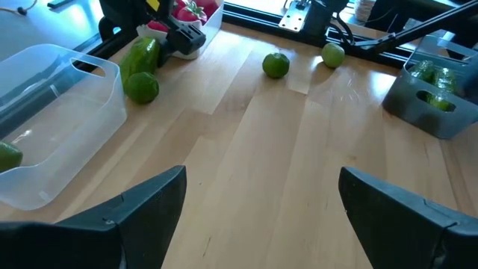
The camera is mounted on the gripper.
From the viewpoint of the camera, is the white basket at [63, 110] to the right or left of the green fruit at [276, 63]?
Answer: left
can you tell me if the green fruit at [276, 63] is down or up from the white basket at [63, 110] in the picture?
Answer: up
